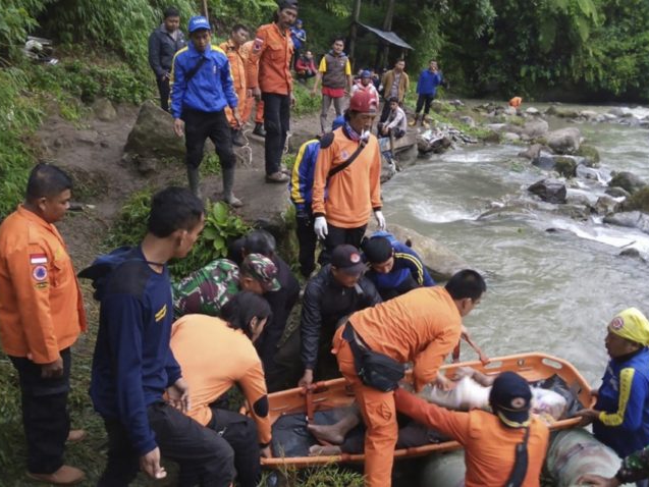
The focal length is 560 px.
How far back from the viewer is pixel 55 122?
8406 millimetres

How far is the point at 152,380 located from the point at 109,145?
6324mm

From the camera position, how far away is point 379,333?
381 centimetres

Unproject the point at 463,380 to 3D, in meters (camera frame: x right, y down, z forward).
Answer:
(1.06, 1.05, 4.31)

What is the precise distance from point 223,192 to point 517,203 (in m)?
7.60

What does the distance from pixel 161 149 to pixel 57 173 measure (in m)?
4.84

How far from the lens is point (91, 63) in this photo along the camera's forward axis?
10.4m

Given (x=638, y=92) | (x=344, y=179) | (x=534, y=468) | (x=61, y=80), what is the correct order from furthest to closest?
1. (x=638, y=92)
2. (x=61, y=80)
3. (x=344, y=179)
4. (x=534, y=468)

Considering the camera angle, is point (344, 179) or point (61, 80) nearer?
point (344, 179)

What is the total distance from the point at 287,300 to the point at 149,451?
2105 mm

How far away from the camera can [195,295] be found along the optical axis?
416 centimetres

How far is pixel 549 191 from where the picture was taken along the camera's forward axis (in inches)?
496

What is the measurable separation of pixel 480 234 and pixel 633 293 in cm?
279

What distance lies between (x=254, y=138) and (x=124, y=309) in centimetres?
793

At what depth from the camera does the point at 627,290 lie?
8368 mm

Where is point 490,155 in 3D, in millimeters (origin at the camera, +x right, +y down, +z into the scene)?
(4937, -2618, 16667)

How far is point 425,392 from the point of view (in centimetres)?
428

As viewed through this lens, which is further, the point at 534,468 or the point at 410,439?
the point at 410,439

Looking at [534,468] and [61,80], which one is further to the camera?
[61,80]

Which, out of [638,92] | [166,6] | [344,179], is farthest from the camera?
[638,92]

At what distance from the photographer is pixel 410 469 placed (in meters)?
4.29

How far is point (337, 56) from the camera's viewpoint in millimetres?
11521

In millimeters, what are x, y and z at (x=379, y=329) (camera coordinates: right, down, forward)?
(374, 585, 3820)
